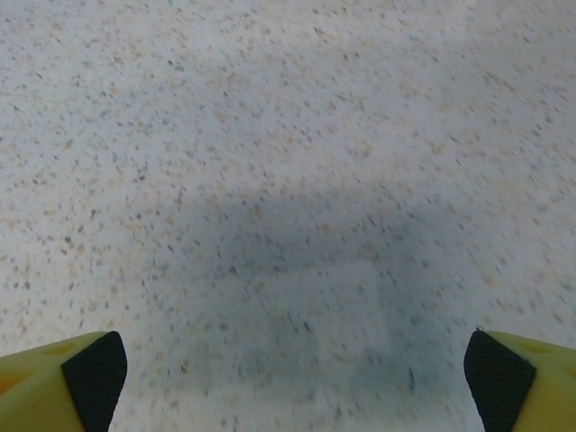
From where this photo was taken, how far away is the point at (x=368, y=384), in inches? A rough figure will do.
It's 6 inches away.
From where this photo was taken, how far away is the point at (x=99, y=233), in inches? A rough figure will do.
It's 6 inches away.
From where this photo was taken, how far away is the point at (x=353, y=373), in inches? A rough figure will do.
It's 6 inches away.
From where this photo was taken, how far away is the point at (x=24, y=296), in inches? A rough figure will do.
It's 6 inches away.
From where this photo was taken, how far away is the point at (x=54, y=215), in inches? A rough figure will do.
It's 6 inches away.
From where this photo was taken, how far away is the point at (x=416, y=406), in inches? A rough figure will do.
It's 6 inches away.
